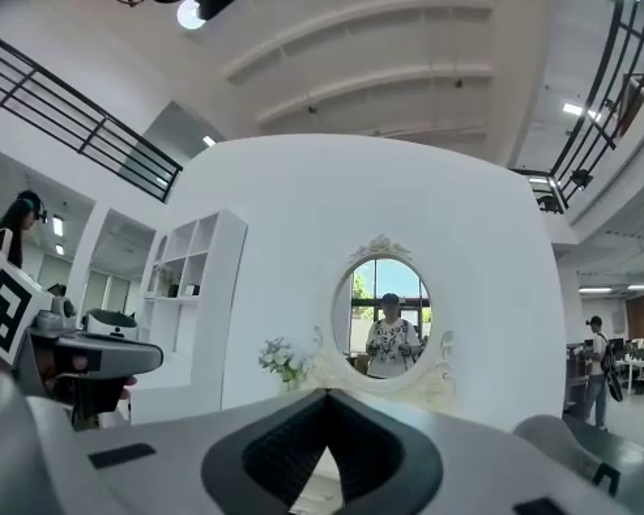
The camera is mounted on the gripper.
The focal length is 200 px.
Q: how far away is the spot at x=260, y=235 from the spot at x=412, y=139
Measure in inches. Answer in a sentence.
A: The actual distance between the spot at x=412, y=139 and the spot at x=260, y=235 is close to 193.9 in.
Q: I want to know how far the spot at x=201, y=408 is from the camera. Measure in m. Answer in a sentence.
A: The z-distance from the camera to the spot at x=201, y=408 is 0.850 m.
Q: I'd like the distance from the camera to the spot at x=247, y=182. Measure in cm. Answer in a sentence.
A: The camera is separated from the spot at x=247, y=182 by 164.6 cm.
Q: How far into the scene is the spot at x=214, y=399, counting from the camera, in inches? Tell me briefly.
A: The spot at x=214, y=399 sits 37.0 in from the camera.
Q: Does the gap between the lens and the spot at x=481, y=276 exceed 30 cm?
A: yes
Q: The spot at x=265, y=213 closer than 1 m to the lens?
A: no
